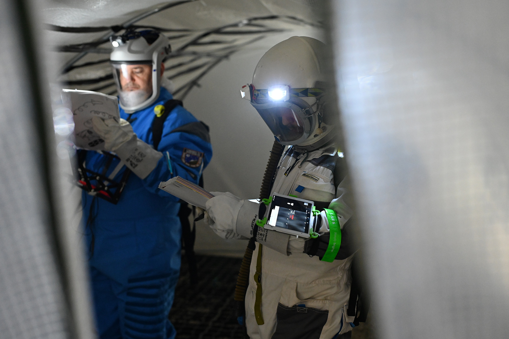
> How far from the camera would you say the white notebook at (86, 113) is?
It's about 1.77 meters away.
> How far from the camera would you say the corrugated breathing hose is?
It's about 1.49 meters away.
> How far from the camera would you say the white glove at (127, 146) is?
It's about 1.77 meters away.
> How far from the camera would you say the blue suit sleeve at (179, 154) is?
It's about 1.89 meters away.
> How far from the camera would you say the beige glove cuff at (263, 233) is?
It's about 1.32 meters away.
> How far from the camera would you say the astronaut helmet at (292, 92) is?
It's about 1.41 meters away.
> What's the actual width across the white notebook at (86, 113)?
It's about 0.21 meters across.
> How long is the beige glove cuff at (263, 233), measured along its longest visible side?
Around 0.17 meters long.
